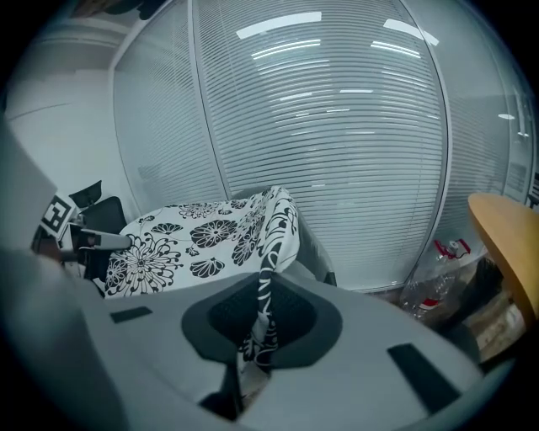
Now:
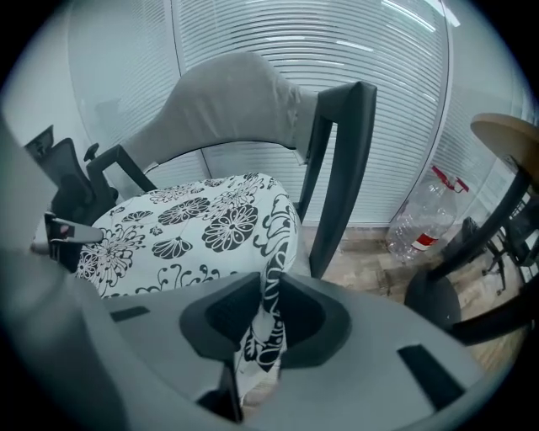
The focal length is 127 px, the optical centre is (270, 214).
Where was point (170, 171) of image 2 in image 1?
hidden
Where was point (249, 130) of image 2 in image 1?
hidden
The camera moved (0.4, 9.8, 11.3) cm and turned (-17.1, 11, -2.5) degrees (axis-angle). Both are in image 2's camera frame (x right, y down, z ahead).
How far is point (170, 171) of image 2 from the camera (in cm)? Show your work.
Match in image 1: hidden, so can't triangulate
Depth ~ 56.7 cm
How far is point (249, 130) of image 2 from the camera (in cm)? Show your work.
Match in image 1: hidden, so can't triangulate
Depth ~ 26.8 cm
